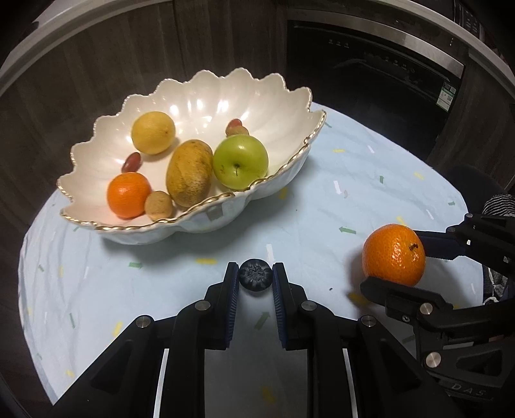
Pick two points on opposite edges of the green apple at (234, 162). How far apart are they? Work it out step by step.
Actual span ≈ 4.7 cm
Opposite edges: (215, 175), (263, 145)
Span in the image = √((263 − 215)² + (175 − 145)²) = 57 px
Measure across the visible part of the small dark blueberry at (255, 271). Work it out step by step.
Actual span ≈ 2.1 cm
Opposite edges: (253, 258), (258, 292)
Span in the image = √((258 − 253)² + (292 − 258)²) = 34 px
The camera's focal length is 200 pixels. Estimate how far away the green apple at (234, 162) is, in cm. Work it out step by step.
Distance = focal length × actual span / span in the image = 200 × 4.7 / 57 = 16.5 cm
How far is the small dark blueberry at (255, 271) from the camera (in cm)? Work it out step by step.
Distance = focal length × actual span / span in the image = 200 × 2.1 / 34 = 12.4 cm
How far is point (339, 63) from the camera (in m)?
0.50
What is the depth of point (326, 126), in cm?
24.4
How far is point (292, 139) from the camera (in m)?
0.18
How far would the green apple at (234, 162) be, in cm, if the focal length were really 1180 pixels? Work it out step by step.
Distance = focal length × actual span / span in the image = 1180 × 4.7 / 57 = 97.3 cm
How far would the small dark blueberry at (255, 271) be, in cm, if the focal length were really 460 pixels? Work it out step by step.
Distance = focal length × actual span / span in the image = 460 × 2.1 / 34 = 28.4 cm
